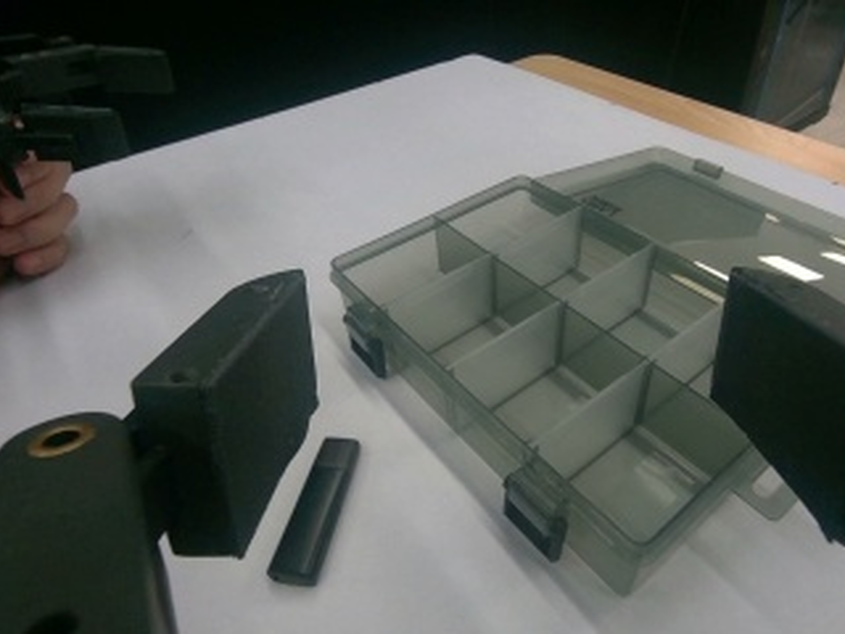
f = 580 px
[request] How far does the stick extend at its longest?
[reply] 0.059 m.
[request] How much is the width of the stick?
[reply] 0.018 m.
